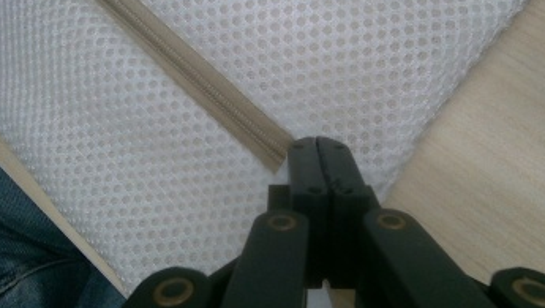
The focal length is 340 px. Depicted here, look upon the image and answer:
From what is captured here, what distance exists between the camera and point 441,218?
107 mm

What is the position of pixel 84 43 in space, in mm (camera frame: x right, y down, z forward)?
(-69, -41, 127)

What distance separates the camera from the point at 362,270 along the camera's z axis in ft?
0.225

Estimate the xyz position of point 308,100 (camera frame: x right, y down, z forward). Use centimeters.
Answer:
(1.2, -1.8, 11.2)

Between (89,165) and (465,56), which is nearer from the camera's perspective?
(465,56)

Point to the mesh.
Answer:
(345, 32)

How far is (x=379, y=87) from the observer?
0.108 metres

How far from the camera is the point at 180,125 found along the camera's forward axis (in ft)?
0.390

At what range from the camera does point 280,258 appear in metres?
0.058

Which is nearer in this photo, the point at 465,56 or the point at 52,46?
the point at 465,56

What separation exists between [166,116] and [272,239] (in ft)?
0.241

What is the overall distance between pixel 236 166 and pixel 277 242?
0.189 feet

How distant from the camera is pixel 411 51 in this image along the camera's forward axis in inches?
4.20

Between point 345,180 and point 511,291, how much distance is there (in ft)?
0.111

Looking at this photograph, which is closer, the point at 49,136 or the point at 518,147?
the point at 518,147

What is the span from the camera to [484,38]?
103 mm

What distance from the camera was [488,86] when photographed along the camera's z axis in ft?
0.347
